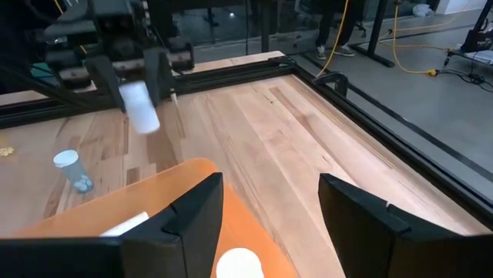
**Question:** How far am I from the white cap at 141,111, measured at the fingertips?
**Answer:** 10.0 inches

